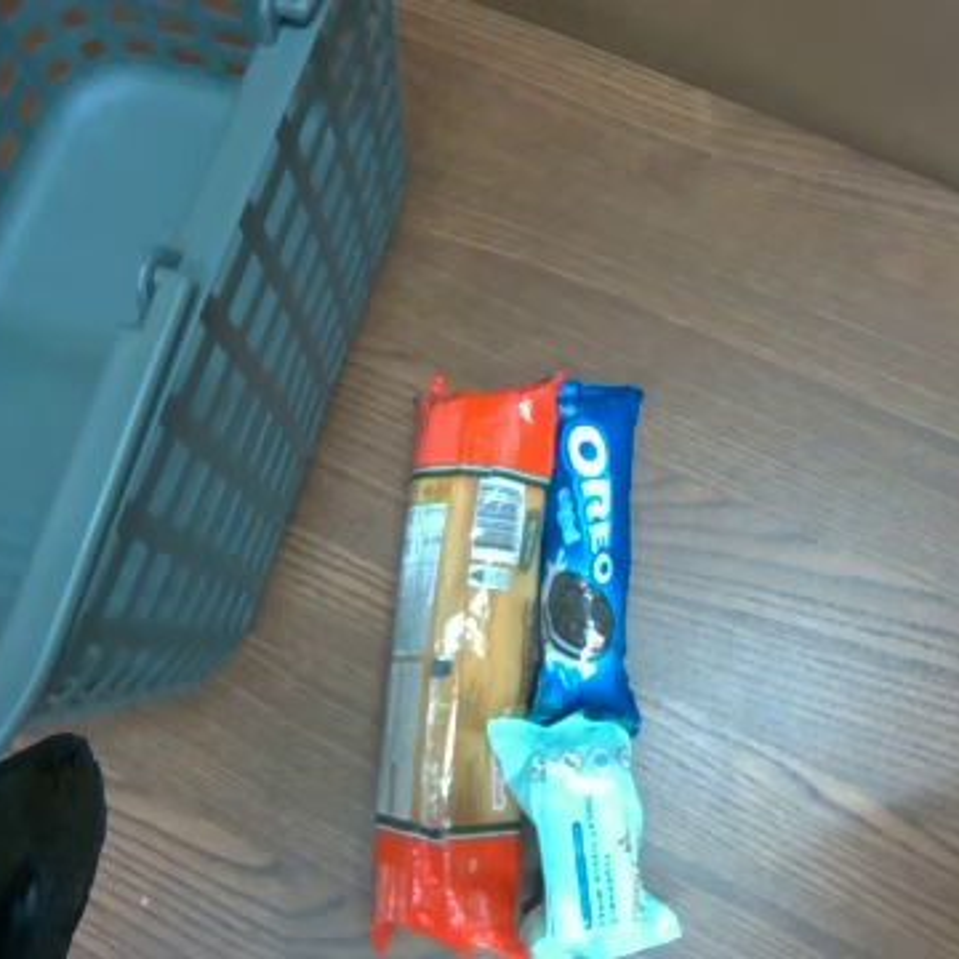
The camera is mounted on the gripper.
Q1. A horizontal line sweeps up the photo from the bottom edge. Which of the blue Oreo pack at (x=584, y=544) or the teal packet at (x=598, y=920) does it touch first?
A. the teal packet
B. the blue Oreo pack
A1. A. the teal packet

Q2. Would a sideways shift to the camera's right take the gripper away from or toward the orange cracker pack at (x=462, y=675)?
A. toward
B. away from
A2. B. away from

